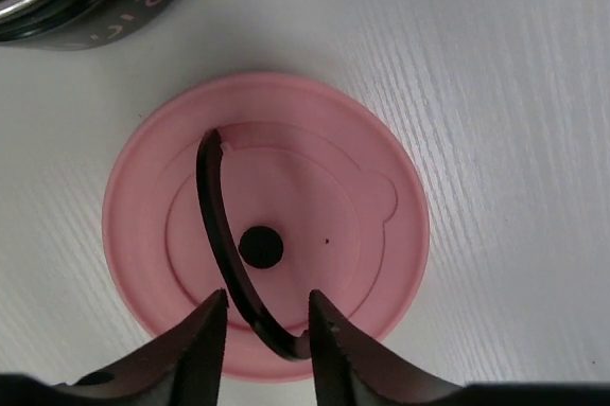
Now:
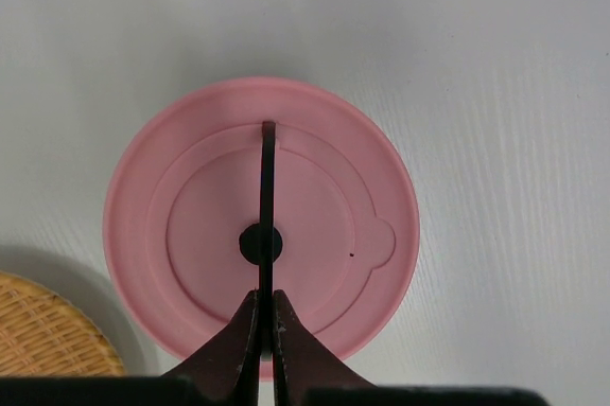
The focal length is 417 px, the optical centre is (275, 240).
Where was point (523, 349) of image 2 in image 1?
[565, 114]
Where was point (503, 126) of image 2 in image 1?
out of view
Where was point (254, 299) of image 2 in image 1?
on the gripper
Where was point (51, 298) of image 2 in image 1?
out of view
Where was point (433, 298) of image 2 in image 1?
[384, 15]
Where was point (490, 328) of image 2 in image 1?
[499, 72]
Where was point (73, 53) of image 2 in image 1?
out of view
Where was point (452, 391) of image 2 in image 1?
on the gripper
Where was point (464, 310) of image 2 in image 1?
[445, 36]
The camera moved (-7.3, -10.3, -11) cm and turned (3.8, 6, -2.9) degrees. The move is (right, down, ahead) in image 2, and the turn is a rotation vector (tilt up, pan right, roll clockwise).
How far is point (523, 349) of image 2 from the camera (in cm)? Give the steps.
In image 1: (565, 114)
Lens distortion: small
Without the rotation = (565, 114) rotated by (-3.8, -6, 2.9) degrees = (505, 163)
Parallax in y = 163 − 349 = -186 px
Pixels from centre = 163 − 240 = -77 px
Depth = (focal length × move down − pixels from centre × move ahead) ÷ parallax = (417 × (-10.3) − (-77) × (-11)) ÷ (-186) = (-4295.1 − 847) ÷ (-186) = -5142.1 ÷ (-186) = 27.6 cm
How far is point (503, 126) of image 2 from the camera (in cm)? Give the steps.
In image 1: out of view, so can't triangulate
Depth by eye ≈ 23.1 cm
